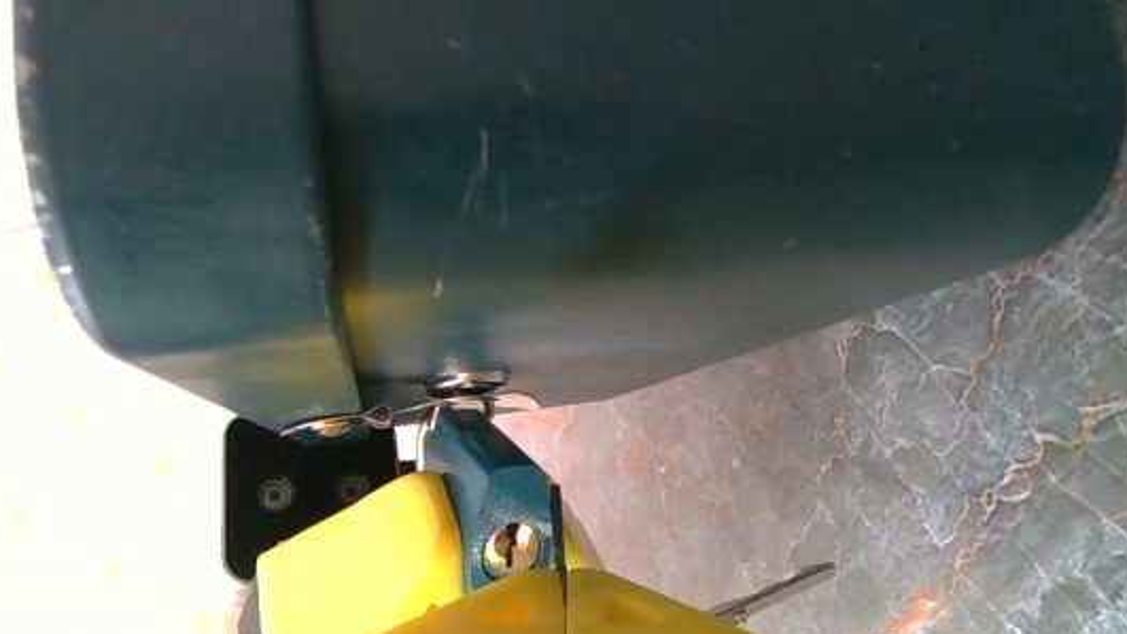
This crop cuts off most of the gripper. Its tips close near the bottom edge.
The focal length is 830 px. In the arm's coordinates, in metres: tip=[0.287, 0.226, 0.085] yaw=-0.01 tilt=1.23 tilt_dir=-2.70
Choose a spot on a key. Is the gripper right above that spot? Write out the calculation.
Key: pixel (557, 524)
Spot straight below the gripper: (1065, 410)
Error right in the image ≈ -0.014 m
Error up in the image ≈ -0.009 m
Image right, in the arm's axes = (cos(yaw), sin(yaw)) = (cos(-0.01), sin(-0.01)) = (1.000, -0.010)
Image up, in the arm's axes = (-sin(yaw), cos(yaw)) = (0.010, 1.000)
Move = error right · image right + error up · image up = -0.014 · (1.000, -0.010) + (-0.009) · (0.010, 1.000) = (-0.014, -0.009) m
Goal = tip + move = (0.287, 0.226) + (-0.014, -0.009) = (0.273, 0.217) m
Distance to move = √((-0.014)² + (-0.009)²) = 0.017 m
Lined up (within 0.02 m)? 0.017 < 0.02, so yes
